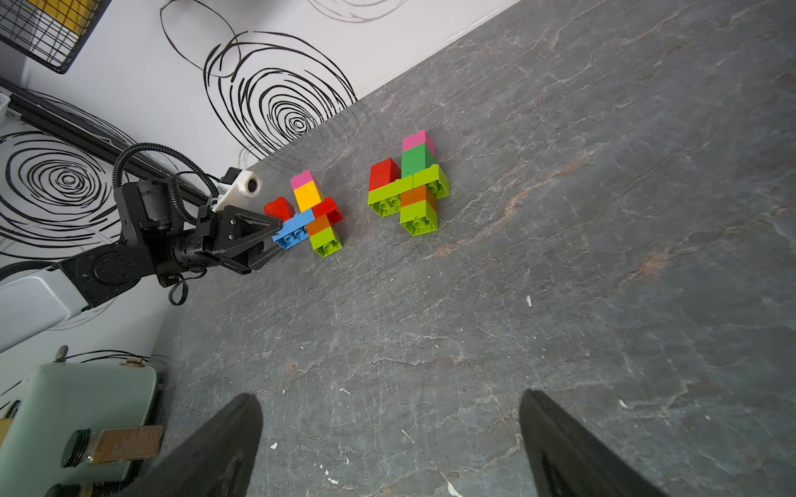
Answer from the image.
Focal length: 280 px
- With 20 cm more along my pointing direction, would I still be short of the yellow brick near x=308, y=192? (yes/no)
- Yes
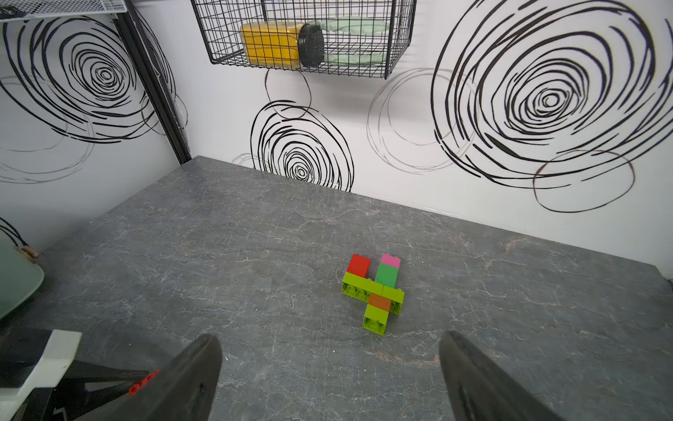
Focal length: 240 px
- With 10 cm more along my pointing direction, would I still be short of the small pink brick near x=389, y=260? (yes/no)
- Yes
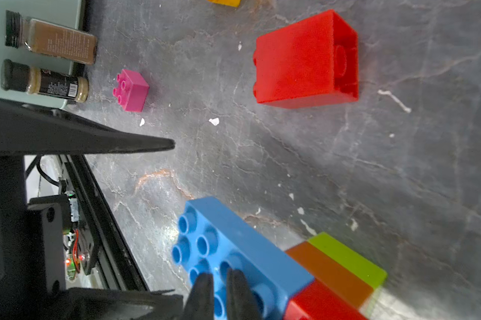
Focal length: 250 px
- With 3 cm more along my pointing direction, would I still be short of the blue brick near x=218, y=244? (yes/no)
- No
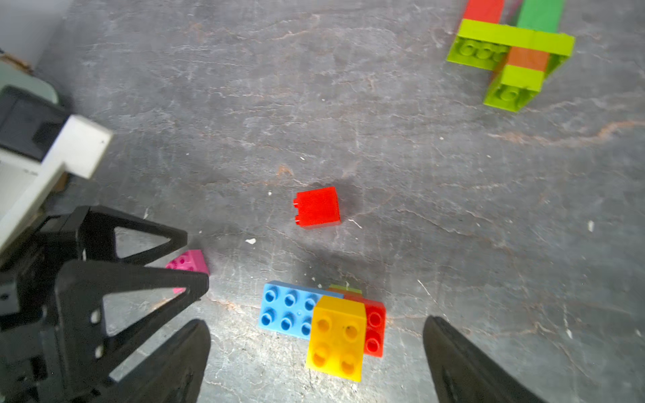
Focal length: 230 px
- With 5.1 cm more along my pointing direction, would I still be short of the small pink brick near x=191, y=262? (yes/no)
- Yes
